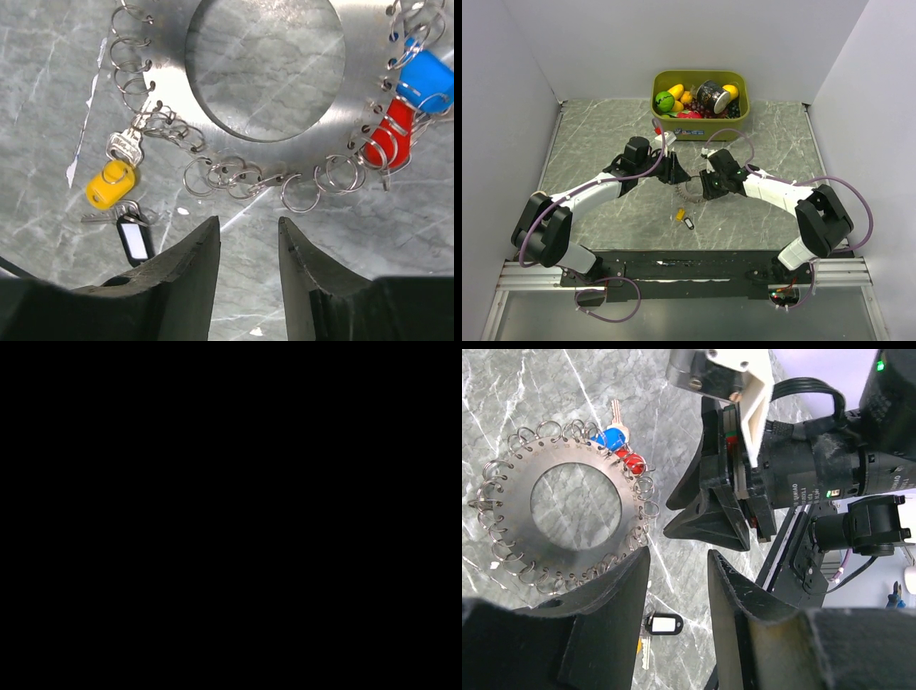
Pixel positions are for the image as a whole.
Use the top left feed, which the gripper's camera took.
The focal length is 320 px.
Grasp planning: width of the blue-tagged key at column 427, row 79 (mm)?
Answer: 30 mm
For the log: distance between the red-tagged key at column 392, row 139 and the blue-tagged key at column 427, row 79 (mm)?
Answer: 32 mm
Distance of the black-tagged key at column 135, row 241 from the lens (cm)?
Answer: 22.6 cm
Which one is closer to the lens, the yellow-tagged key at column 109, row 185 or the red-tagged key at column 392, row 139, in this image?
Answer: The red-tagged key
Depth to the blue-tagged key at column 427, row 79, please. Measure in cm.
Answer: 15.1 cm
